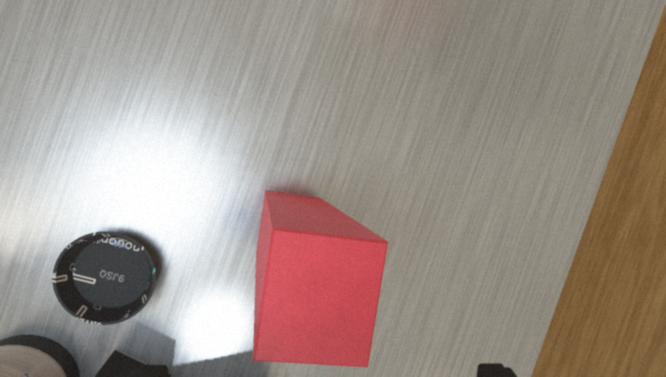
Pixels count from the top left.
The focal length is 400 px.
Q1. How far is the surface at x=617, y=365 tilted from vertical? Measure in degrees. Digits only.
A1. 0

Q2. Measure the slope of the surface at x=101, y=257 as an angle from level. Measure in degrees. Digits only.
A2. 0

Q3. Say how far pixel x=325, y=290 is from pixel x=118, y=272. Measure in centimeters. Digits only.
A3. 18.8

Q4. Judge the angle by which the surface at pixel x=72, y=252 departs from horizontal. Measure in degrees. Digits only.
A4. 68

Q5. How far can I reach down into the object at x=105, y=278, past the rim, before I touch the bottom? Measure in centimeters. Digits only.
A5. 1.2

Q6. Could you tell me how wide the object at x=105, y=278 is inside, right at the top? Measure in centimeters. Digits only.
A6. 5.5

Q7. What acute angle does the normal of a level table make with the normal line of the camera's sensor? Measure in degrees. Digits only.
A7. 11

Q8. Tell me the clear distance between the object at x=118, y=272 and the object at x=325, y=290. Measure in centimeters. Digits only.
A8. 6.2

